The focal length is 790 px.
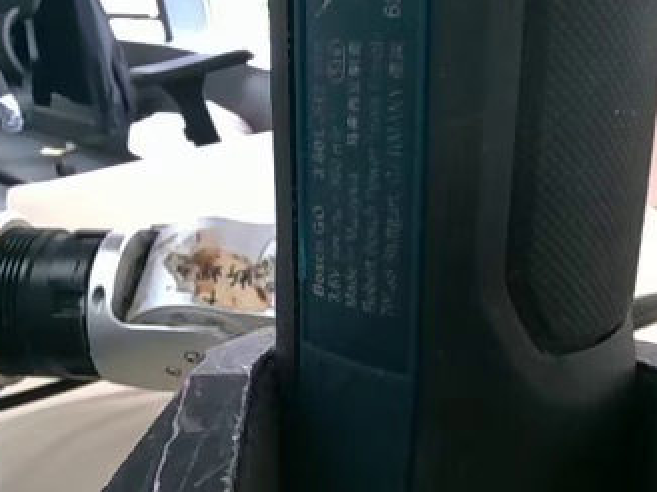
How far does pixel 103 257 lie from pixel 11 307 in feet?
0.120

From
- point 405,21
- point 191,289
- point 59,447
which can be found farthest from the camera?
point 59,447

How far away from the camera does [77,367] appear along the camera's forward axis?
28.7 cm

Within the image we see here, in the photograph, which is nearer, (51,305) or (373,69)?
(373,69)

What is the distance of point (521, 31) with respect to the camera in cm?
6.1

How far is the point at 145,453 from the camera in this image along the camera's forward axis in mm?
68

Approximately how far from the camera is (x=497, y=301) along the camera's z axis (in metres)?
0.066

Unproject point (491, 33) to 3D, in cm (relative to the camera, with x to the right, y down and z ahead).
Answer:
(1.3, -1.7, 6.1)

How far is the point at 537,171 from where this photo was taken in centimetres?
6.4

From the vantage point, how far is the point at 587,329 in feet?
0.226

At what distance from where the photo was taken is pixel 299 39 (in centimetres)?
6.8

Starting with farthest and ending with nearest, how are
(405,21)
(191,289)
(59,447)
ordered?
(59,447) → (191,289) → (405,21)

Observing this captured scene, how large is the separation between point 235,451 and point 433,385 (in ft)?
0.058

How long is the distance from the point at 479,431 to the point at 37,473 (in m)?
0.313

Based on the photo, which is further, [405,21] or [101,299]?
[101,299]

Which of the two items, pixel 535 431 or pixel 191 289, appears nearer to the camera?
pixel 535 431

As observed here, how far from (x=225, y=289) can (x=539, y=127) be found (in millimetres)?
216

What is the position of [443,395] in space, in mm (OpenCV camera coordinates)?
(10, 13, 68)

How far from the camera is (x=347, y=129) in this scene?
67 millimetres

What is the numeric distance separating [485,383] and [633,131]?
25mm

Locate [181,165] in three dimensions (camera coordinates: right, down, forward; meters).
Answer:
(-0.124, -0.069, 0.682)

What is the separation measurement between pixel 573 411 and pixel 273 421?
30mm

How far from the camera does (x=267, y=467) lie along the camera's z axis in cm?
7.6
